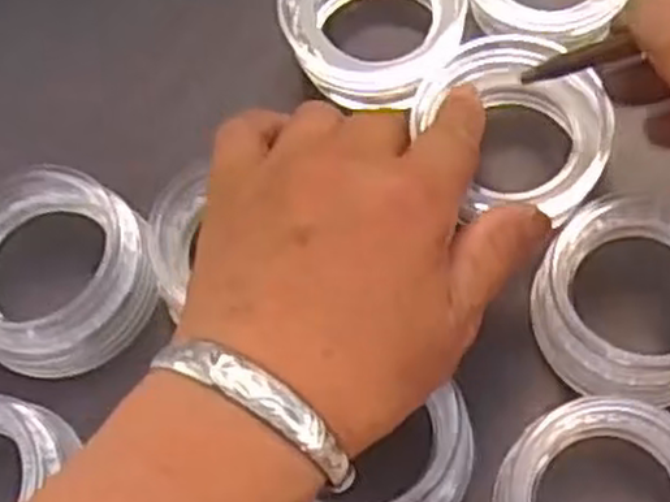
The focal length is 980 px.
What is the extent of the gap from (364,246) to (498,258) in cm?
5.1

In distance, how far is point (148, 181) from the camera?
0.36m

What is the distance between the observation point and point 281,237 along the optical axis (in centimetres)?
26.8

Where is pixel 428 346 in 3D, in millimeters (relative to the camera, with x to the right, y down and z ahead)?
(26, 26, 266)

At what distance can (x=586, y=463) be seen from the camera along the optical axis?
1.010 ft

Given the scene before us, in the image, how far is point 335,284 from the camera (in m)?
0.26

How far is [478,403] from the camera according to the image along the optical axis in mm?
322

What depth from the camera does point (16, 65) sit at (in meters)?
0.41

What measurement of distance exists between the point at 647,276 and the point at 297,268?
5.63 inches

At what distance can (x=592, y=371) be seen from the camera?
0.31 metres

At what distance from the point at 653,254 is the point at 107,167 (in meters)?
0.20

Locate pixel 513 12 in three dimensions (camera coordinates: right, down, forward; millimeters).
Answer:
(67, -90, 362)

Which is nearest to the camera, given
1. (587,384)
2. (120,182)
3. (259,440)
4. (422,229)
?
(259,440)

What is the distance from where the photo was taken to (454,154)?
0.29m

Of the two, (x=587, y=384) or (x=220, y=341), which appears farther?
(x=587, y=384)

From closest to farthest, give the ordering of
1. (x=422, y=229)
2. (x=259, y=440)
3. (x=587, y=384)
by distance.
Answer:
(x=259, y=440)
(x=422, y=229)
(x=587, y=384)

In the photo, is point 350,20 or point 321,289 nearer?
point 321,289

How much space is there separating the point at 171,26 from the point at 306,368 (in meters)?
0.20

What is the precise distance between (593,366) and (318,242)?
0.11 metres

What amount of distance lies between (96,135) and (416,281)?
0.17 meters

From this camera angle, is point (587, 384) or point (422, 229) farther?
point (587, 384)

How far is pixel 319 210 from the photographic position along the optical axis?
269 mm

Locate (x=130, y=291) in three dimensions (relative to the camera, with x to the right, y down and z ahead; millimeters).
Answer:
(-69, 14, 343)
